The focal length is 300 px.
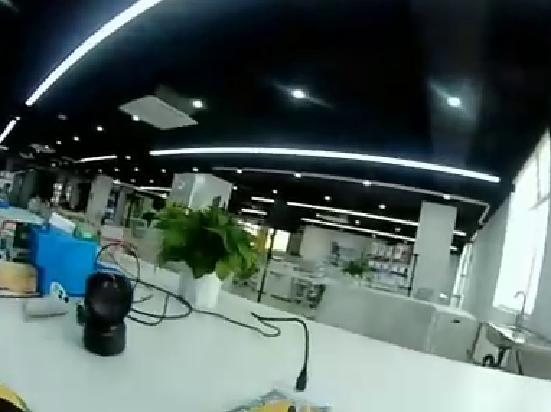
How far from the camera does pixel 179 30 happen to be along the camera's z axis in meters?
2.641

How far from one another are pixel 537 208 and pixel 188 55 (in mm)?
4044

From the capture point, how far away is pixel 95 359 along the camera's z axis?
14.94 inches

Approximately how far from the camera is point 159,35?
2.719 metres

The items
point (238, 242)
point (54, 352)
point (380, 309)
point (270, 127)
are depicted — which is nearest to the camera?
point (54, 352)

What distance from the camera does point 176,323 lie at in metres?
0.677

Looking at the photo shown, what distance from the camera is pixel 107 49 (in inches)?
116.54

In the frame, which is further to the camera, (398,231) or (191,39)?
(398,231)

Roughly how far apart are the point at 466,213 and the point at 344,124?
296.9cm

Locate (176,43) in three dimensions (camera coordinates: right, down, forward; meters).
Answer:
(-1.083, -1.785, 2.849)

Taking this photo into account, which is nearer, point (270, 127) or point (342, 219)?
point (270, 127)

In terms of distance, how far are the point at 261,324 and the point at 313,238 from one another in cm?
425.8

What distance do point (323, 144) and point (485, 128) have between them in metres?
2.273

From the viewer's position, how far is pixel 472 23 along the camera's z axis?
5.404 ft

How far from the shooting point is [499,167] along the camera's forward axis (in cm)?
323.8

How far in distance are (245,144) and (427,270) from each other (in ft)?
11.907

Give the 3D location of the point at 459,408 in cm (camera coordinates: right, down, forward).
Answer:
(34.9, 37.5, 40.8)

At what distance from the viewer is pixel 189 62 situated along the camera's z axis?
3.158 meters

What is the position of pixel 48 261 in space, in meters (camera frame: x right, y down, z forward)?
(-0.534, 0.096, 0.559)

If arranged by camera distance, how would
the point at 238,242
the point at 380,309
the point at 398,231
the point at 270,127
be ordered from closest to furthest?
the point at 238,242 → the point at 380,309 → the point at 270,127 → the point at 398,231

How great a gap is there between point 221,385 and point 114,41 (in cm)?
374.2

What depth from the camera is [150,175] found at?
19.431ft

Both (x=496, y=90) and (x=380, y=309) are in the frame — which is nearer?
(x=380, y=309)
